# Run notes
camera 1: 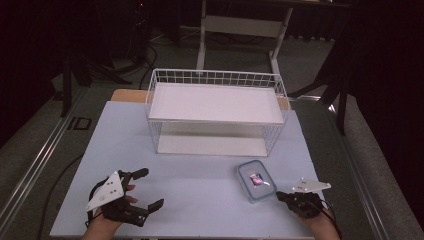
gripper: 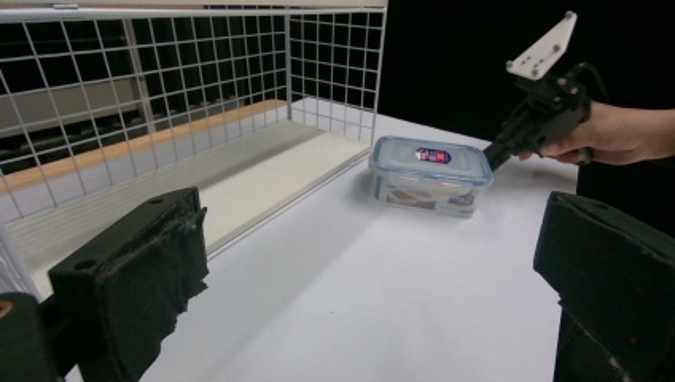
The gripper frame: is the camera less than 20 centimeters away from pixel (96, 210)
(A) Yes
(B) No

B

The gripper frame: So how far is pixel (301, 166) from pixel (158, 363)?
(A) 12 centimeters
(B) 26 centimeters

B

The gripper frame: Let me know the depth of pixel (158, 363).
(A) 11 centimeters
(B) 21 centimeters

B

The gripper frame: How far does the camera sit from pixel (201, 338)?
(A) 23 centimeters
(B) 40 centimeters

A

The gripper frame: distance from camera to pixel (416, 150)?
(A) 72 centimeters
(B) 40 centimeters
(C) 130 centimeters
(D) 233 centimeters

B

